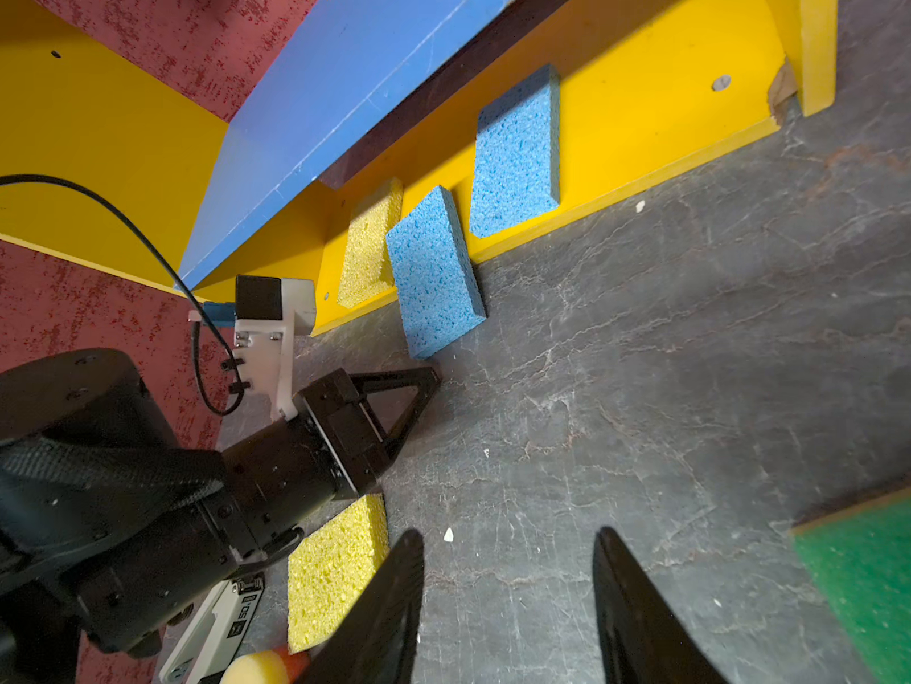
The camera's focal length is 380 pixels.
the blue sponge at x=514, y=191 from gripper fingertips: 9.5 in
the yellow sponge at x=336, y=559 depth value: 12.1 in
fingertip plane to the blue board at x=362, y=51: 7.6 in
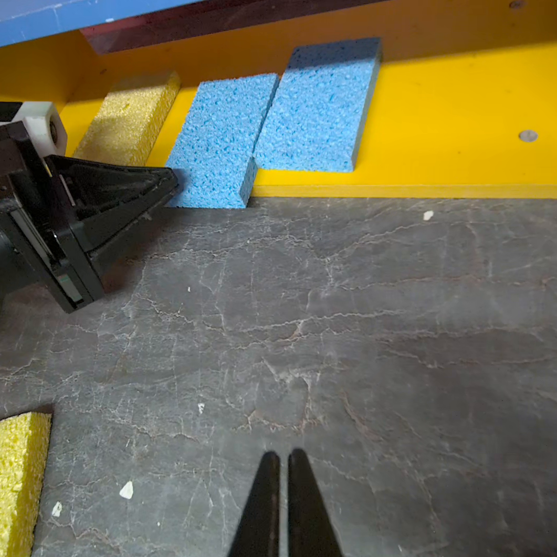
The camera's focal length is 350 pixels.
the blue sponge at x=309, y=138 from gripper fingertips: 8.4 in
